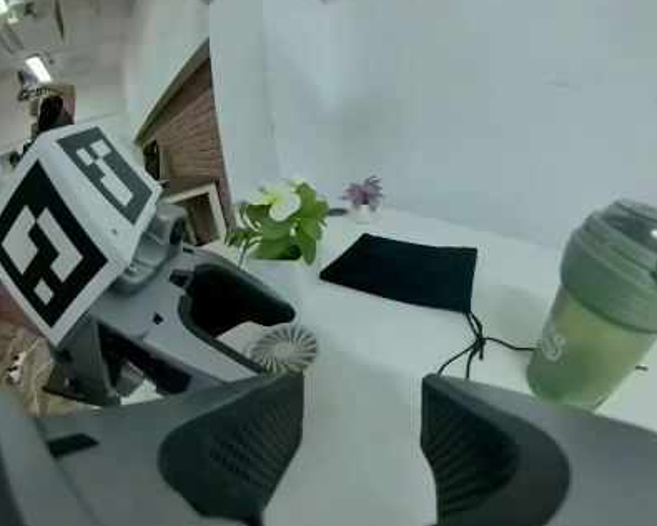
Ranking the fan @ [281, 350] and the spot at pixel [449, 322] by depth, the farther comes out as the spot at pixel [449, 322].
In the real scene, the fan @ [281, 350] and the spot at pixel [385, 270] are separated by 19.3 centimeters, point to point.
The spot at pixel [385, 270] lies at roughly 33.4 centimeters from the camera.
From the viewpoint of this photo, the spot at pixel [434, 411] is 8.0 centimeters away.
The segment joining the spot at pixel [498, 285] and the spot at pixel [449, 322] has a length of 10.3 centimeters.
